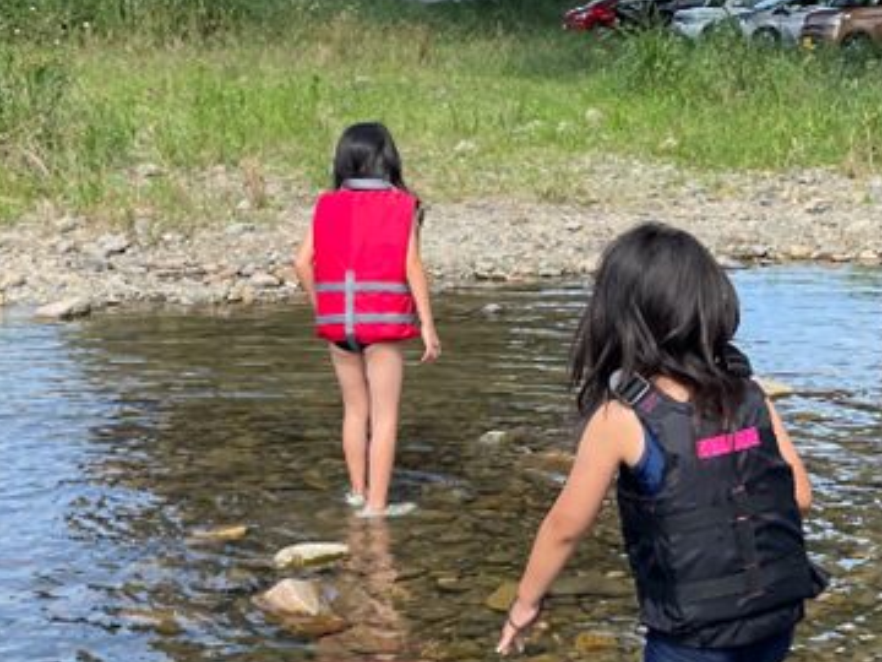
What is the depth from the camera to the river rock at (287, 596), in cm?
497.7
